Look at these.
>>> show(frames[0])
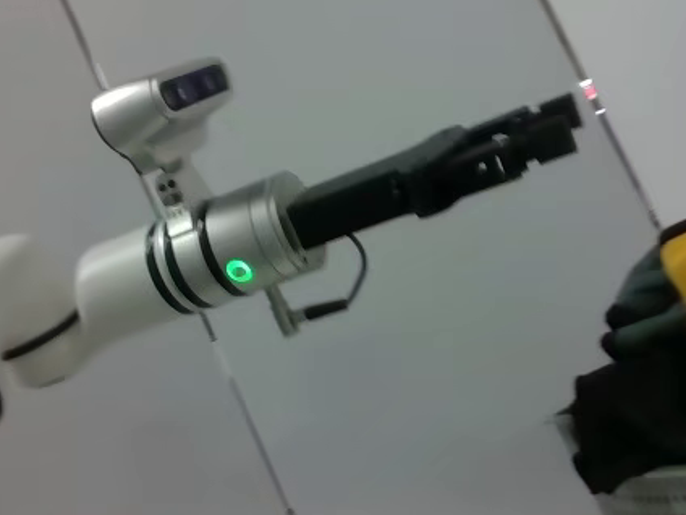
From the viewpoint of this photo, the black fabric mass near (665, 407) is 49.2 cm away.
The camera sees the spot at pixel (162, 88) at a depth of 52.5 cm.
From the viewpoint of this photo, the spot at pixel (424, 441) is 77.4 cm away.
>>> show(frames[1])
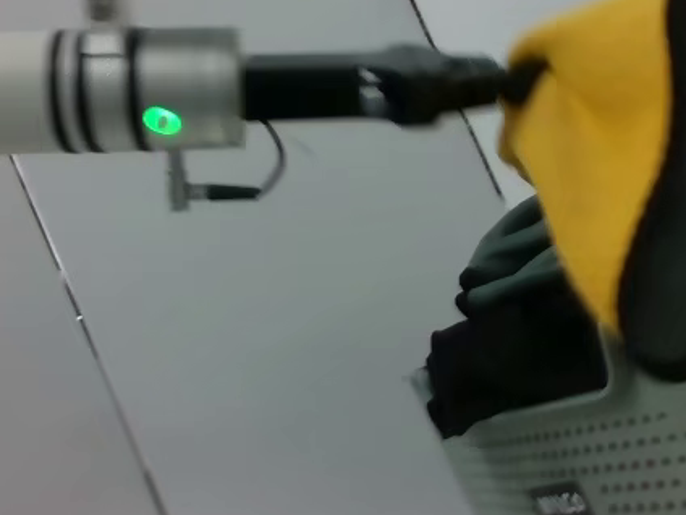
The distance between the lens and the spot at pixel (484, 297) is 59.7 cm.
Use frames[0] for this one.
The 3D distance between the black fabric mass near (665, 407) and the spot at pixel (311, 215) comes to 20.4 cm.
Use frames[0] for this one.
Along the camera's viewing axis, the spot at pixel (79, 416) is 74.3 cm out.
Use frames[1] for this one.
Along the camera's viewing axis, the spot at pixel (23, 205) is 77.7 cm out.
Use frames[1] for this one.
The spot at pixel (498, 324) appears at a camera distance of 56.6 cm.
